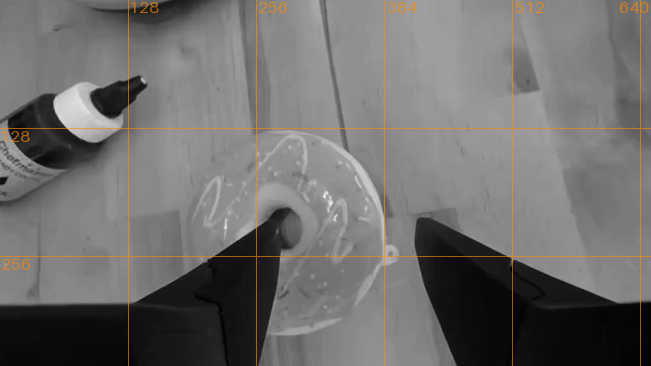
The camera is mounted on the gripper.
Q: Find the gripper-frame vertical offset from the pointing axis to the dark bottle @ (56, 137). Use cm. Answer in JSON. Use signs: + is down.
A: {"down_cm": -2.0}
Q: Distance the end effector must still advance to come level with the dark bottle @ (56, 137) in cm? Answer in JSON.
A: {"value_cm": 5.7}
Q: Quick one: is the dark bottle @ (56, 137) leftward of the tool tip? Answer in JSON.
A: {"value": true}
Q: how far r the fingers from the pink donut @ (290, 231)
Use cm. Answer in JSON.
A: {"value_cm": 3.5}
